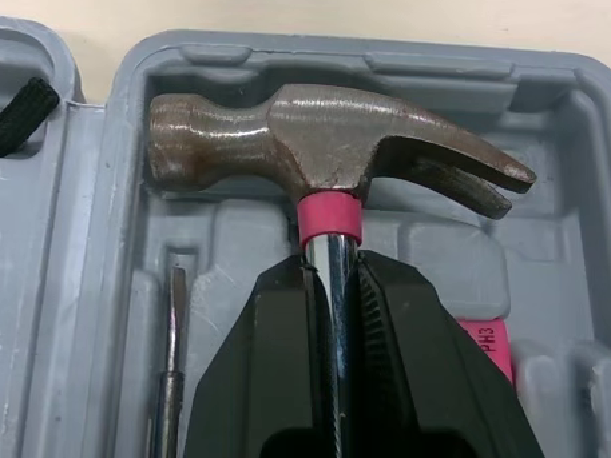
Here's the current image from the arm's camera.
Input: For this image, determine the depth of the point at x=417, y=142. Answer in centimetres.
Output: 10.5cm
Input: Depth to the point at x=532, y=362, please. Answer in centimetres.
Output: 10.5cm
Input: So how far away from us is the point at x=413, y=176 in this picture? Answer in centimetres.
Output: 11.3cm
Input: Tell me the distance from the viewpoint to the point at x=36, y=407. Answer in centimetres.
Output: 9.7cm
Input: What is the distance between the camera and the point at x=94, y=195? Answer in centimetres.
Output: 11.0cm
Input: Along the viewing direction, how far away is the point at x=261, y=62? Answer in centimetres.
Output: 12.2cm
